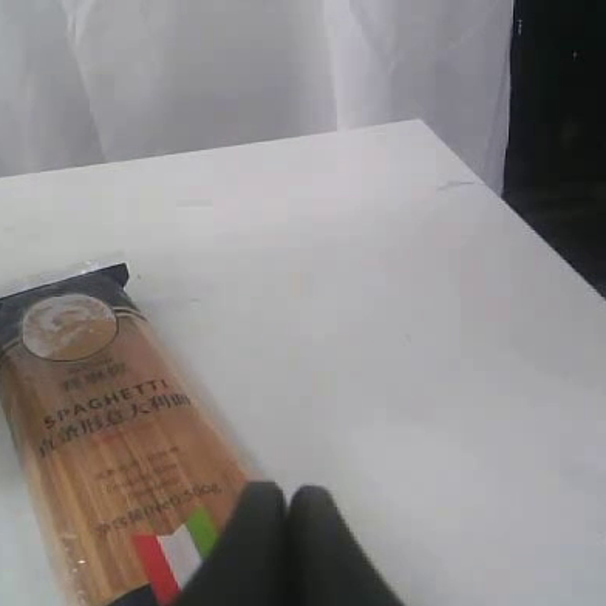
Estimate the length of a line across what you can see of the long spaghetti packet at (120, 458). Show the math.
True size ≈ 8.6 cm
Edges: (29, 490), (215, 427)
Apparent size = √((215 − 29)² + (490 − 427)²) = 196 px
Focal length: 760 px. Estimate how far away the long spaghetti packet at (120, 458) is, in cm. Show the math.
Distance = focal length × true size / apparent size = 760 × 8.6 / 196 = 33.3 cm
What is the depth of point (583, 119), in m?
2.23
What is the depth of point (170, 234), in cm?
57.1
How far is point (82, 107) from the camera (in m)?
0.77
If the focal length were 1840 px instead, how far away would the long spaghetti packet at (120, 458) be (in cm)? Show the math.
Distance = focal length × true size / apparent size = 1840 × 8.6 / 196 = 80.7 cm
